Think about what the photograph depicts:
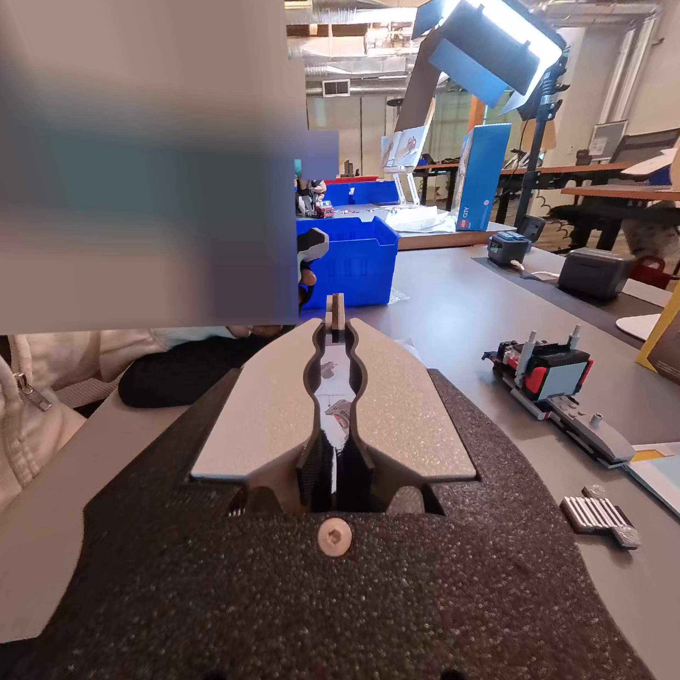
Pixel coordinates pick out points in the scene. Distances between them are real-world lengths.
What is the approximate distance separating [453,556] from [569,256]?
0.554 m

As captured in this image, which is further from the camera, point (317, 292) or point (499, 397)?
point (317, 292)

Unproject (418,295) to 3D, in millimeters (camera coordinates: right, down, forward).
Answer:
(131, -74, 476)

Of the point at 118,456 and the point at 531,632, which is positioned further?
the point at 118,456

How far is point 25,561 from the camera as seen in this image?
0.533 feet

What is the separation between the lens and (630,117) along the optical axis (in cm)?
398.8

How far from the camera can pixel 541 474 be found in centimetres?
19.4

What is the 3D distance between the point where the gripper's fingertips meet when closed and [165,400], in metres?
0.211

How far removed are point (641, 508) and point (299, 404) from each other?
0.751 feet

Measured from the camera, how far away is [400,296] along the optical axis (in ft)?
1.566

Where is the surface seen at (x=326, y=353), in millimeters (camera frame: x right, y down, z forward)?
(-16, 16, 336)

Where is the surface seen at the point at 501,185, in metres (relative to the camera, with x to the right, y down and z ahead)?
(1.395, -1.333, 2.467)

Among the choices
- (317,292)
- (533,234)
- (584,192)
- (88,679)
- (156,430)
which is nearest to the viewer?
(88,679)

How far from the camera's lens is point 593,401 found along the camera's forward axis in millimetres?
250

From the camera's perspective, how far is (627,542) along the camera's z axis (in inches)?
5.85

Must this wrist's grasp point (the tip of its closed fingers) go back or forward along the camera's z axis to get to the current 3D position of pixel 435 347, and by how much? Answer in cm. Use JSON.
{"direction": "forward", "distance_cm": 19.1}

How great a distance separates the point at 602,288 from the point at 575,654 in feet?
1.759

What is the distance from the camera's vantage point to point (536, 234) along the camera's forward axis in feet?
1.818

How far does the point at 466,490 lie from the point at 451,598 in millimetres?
22

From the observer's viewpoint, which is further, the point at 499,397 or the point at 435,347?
the point at 435,347

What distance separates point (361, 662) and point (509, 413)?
249mm

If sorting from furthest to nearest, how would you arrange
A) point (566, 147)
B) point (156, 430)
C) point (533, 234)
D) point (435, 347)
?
1. point (566, 147)
2. point (533, 234)
3. point (435, 347)
4. point (156, 430)

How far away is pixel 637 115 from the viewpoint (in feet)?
12.868

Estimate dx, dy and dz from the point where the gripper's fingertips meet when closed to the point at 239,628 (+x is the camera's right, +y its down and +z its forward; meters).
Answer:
(-0.012, 0.049, -0.104)

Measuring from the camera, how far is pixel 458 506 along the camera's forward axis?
59 millimetres

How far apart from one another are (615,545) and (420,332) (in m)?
0.251

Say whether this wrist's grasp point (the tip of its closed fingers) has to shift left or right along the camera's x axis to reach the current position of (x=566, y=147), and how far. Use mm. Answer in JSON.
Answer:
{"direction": "right", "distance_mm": 3532}
